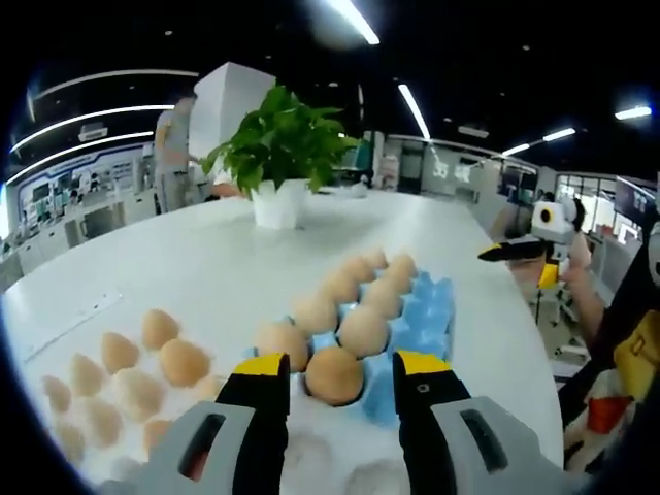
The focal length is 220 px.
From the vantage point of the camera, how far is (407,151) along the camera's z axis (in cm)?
528.3

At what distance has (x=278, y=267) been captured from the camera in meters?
0.356

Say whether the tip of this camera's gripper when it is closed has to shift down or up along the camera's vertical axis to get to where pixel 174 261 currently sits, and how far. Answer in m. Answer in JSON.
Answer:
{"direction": "up", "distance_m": 0.031}

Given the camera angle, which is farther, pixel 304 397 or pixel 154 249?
pixel 154 249

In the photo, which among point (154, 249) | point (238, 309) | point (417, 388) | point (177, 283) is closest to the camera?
point (417, 388)

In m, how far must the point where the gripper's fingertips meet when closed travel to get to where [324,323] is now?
0.057

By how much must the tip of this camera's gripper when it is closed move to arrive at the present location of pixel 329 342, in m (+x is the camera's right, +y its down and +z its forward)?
(-0.004, 0.022, 0.039)

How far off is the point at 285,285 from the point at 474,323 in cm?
27.1

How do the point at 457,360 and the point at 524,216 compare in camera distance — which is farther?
the point at 524,216

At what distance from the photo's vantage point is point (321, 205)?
33.82 inches

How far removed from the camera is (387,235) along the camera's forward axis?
1.826 feet

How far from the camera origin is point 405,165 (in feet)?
17.861

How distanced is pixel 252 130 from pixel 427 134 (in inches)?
232.59

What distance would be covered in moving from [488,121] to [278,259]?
215.38 inches

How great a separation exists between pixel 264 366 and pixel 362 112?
1779mm

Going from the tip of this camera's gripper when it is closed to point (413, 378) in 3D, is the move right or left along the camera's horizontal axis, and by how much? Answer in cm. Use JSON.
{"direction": "right", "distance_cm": 3.5}

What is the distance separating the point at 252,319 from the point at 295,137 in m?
0.370

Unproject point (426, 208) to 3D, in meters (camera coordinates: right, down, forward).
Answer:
(0.434, -0.206, 0.991)

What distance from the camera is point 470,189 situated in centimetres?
484.4

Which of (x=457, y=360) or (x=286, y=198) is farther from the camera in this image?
(x=286, y=198)

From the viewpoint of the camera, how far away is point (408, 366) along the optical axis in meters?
0.087

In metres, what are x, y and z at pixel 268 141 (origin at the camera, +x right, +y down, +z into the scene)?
(-0.126, -0.200, 0.352)

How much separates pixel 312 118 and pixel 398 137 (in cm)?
595.0

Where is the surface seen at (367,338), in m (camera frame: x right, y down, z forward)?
(0.023, 0.068, 0.159)

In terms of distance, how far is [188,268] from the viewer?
0.323 meters

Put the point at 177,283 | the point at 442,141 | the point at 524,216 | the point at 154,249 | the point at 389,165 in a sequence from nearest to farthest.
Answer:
the point at 177,283
the point at 154,249
the point at 524,216
the point at 442,141
the point at 389,165

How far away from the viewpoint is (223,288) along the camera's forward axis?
0.931 feet
